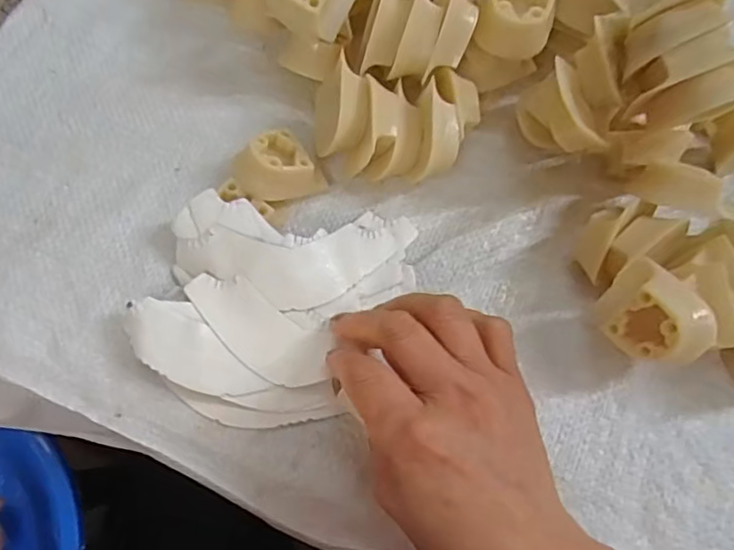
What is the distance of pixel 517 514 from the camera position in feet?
0.710

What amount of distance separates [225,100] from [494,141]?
6.20 inches

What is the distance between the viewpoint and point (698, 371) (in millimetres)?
322

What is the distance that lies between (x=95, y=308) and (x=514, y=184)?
237mm

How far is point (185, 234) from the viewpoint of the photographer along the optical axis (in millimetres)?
282

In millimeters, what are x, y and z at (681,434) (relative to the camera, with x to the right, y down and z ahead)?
(153, 80, 307)

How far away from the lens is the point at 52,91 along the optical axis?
1.021 feet

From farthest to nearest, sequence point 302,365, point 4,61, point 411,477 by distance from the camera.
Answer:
point 4,61 > point 302,365 > point 411,477

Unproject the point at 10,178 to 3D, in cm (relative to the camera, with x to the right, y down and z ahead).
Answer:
(-19.1, -5.2, 29.0)

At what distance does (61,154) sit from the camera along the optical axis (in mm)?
302

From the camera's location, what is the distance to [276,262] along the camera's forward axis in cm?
28.1

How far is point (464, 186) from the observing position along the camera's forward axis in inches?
13.42

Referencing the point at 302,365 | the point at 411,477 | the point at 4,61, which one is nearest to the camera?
the point at 411,477

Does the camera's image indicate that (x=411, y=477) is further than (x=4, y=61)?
No

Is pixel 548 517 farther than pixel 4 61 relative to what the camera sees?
No

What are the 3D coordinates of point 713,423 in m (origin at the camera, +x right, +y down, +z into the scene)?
(0.169, 0.075, 0.312)

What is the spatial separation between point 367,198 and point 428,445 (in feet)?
0.514

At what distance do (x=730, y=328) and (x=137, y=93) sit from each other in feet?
1.053

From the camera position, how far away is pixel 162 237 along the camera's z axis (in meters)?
0.297

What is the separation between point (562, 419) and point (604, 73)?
0.553 ft

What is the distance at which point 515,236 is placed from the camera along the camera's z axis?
32.9cm

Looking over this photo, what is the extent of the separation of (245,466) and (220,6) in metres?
0.274
